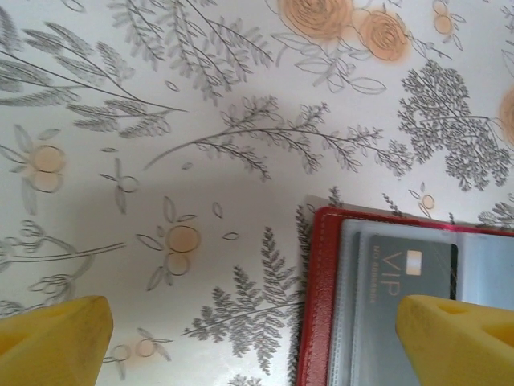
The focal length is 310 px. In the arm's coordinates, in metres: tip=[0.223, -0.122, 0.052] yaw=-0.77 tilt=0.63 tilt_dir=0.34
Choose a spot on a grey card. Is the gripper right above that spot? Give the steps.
Grey card: pixel (405, 269)
Where the gripper would land: (236, 285)
Error right in the picture ≈ 0.079 m
Error up in the picture ≈ 0.004 m
Picture right, in the arm's axes = (cos(yaw), sin(yaw)) = (cos(-0.77), sin(-0.77)) = (0.718, -0.696)
Picture up, in the arm's axes = (-sin(yaw), cos(yaw)) = (0.696, 0.718)
Move = error right × picture right + error up × picture up = 0.079 × (0.718, -0.696) + 0.004 × (0.696, 0.718) = (0.060, -0.052) m
Target = tip + move = (0.223, -0.122) + (0.060, -0.052) = (0.283, -0.174) m
Distance to move = √(0.060² + (-0.052)²) = 0.079 m
Lined up (within 0.02 m)? 0.079 ≥ 0.02, so no
